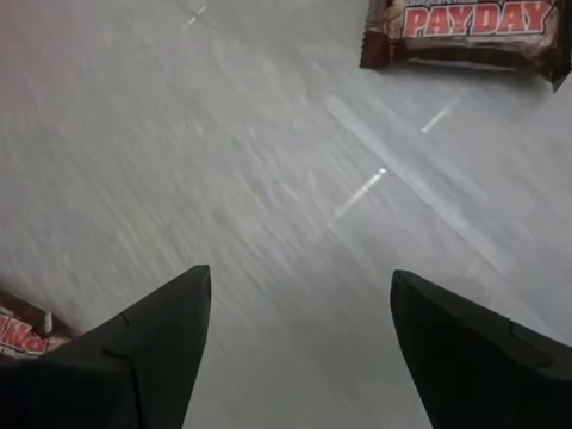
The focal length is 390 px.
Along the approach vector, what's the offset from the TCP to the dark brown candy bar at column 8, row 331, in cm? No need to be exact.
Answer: 6 centimetres.
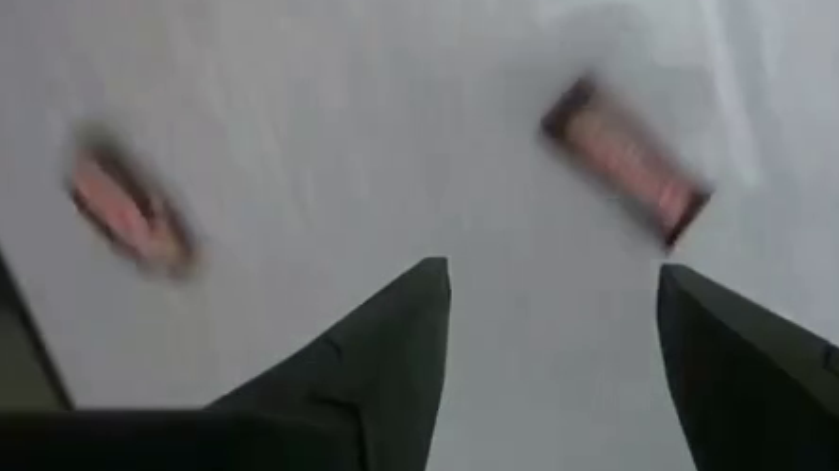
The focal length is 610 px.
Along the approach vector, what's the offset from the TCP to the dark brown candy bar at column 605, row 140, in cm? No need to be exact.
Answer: 17 centimetres.
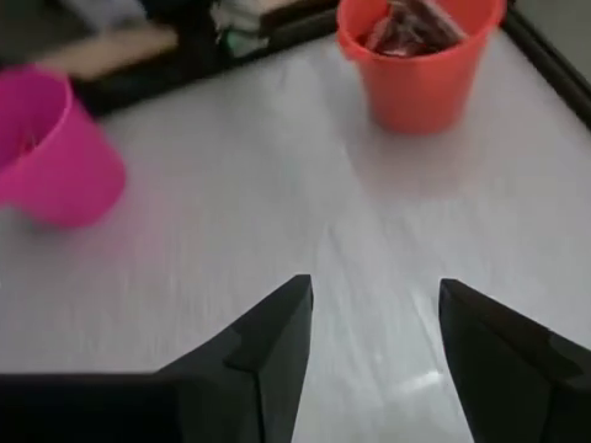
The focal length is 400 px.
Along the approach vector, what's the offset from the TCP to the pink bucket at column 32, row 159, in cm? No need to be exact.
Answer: 25 centimetres.
